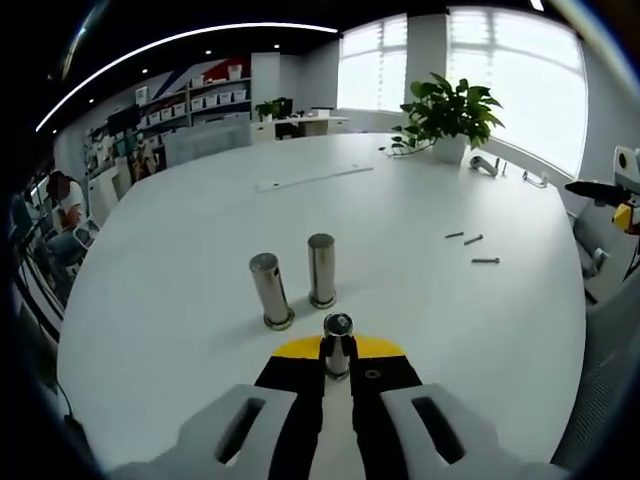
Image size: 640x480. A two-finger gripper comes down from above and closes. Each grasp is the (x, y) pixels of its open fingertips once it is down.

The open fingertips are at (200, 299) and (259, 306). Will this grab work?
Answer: No

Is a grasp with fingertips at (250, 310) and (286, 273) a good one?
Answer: Yes

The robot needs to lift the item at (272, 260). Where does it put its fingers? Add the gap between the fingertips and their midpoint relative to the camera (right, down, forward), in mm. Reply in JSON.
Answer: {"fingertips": [[244, 299], [298, 285]], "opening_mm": 42, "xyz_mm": [-46, 36, 149]}

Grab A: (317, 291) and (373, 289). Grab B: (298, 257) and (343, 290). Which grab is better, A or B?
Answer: B

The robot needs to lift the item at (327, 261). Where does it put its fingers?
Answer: [[295, 273], [347, 272]]

